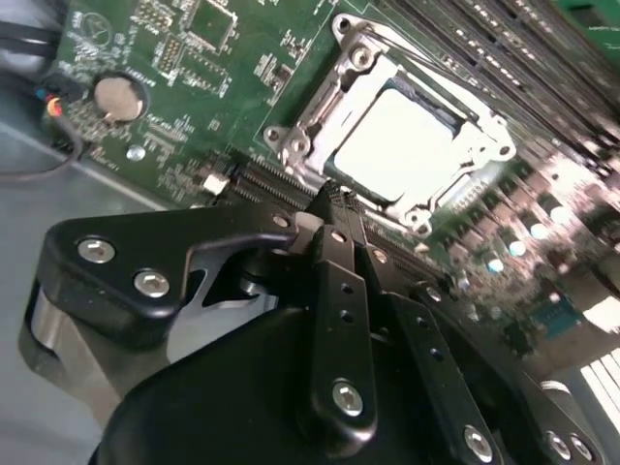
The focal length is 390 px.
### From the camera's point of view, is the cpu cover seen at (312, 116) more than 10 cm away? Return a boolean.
true

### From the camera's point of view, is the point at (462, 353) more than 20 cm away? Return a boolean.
false

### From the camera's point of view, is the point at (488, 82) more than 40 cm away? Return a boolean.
false

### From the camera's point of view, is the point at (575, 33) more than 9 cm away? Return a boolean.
true

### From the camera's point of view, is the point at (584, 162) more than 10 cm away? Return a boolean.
true

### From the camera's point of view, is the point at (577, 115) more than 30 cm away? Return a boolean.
false

